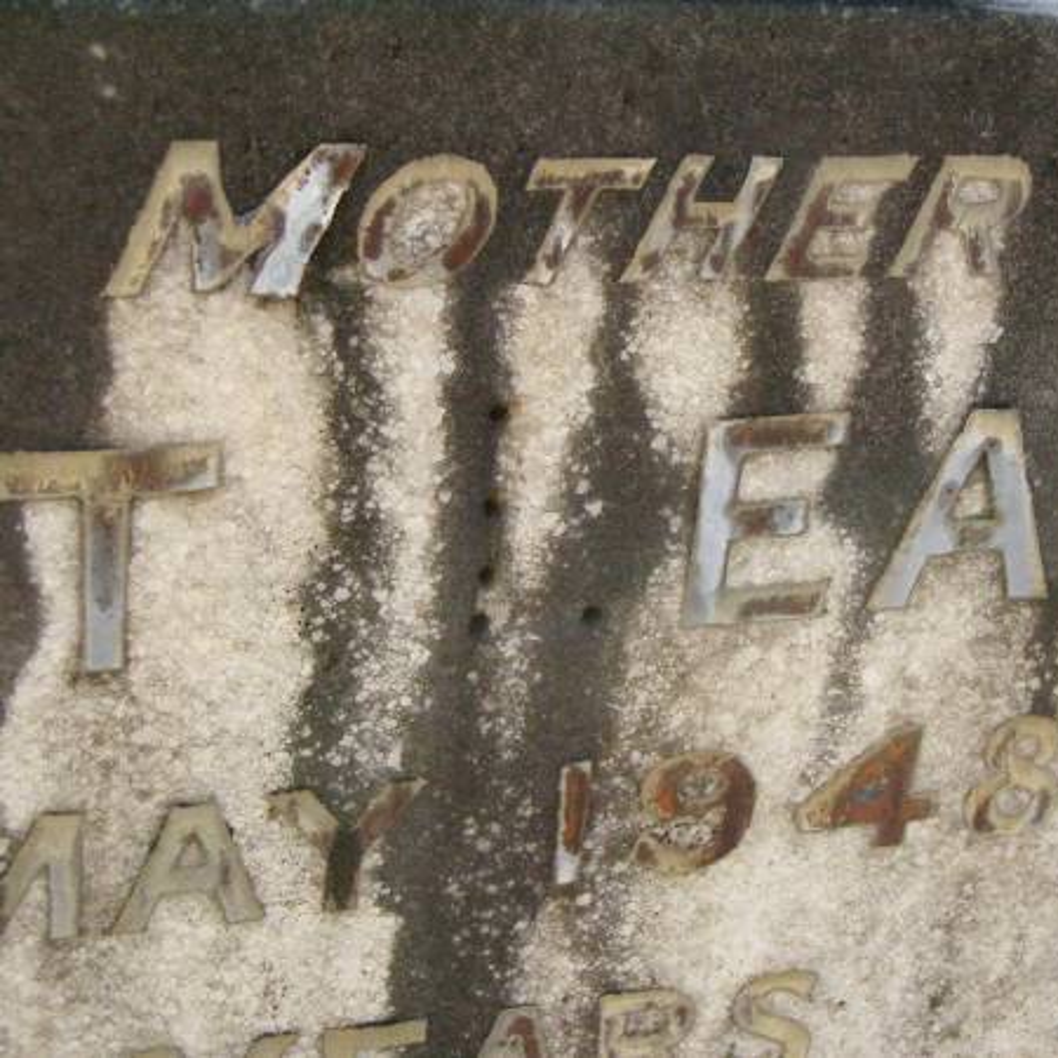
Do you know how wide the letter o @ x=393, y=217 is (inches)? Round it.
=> Roughly 1 in
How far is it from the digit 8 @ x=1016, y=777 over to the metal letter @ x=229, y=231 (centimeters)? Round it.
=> Roughly 19 cm
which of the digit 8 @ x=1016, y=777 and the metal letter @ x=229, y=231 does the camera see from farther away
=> The digit 8
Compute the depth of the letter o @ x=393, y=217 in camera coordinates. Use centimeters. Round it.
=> Roughly 40 cm
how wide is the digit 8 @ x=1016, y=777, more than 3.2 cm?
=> No
